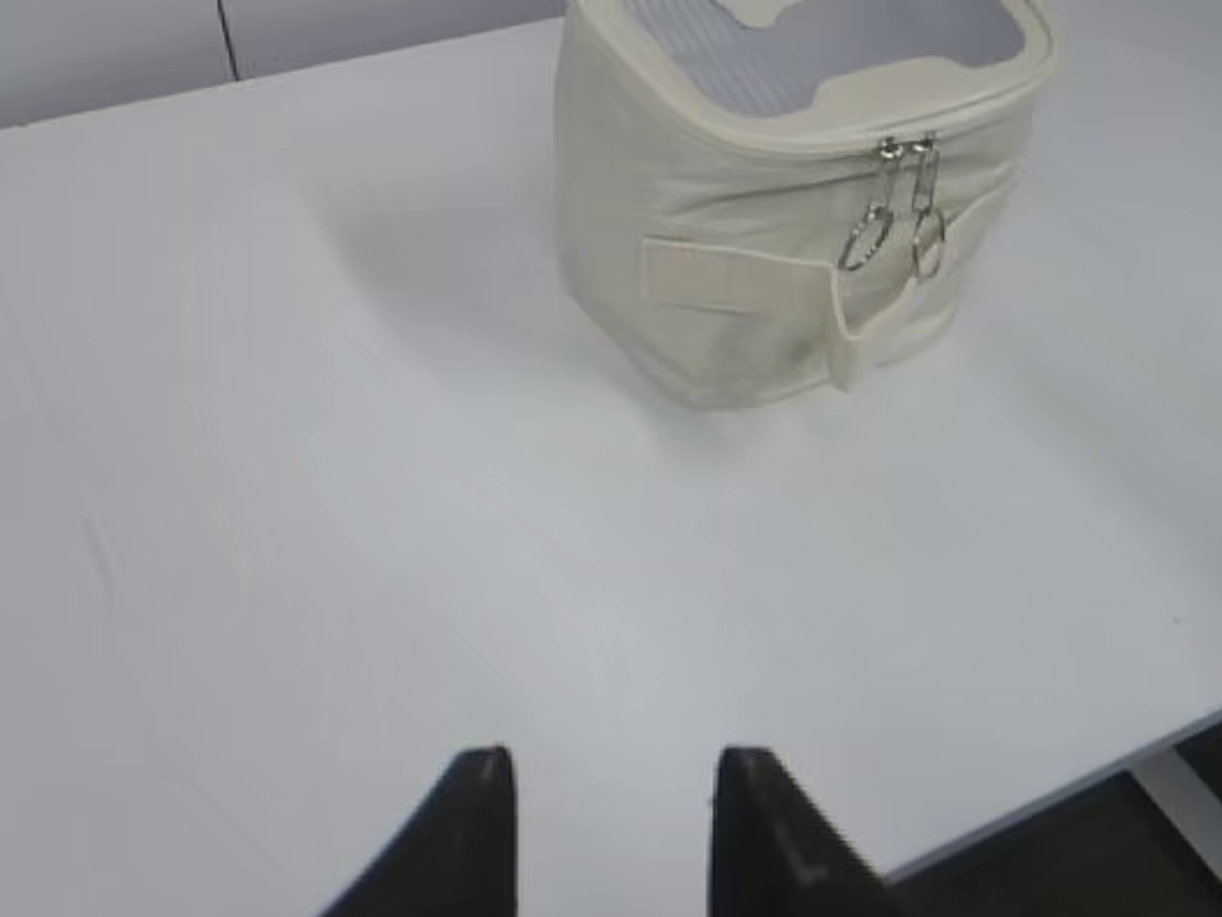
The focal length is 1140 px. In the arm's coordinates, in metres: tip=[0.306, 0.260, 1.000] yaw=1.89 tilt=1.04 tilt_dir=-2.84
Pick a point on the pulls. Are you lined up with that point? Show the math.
Pulls: at (864, 239)
Spot straight below the gripper: below the picture
Error right in the picture ≈ 0.110 m
Error up in the picture ≈ 0.319 m
Picture right, in the arm's axes = (cos(yaw), sin(yaw)) = (cos(1.89), sin(1.89)) = (-0.314, 0.949)
Picture up, in the arm's axes = (-sin(yaw), cos(yaw)) = (-0.949, -0.314)
Move = error right * picture right + error up * picture up = 0.110 * (-0.314, 0.949) + 0.319 * (-0.949, -0.314) = (-0.337, 0.004) m
New position = tip + move = (0.306, 0.260) + (-0.337, 0.004) = (-0.031, 0.264) m
Distance to move = sqrt((-0.337)^2 + 0.004^2) = 0.337 m
Lined up (within 0.02 m)? 0.337 >= 0.02, so no
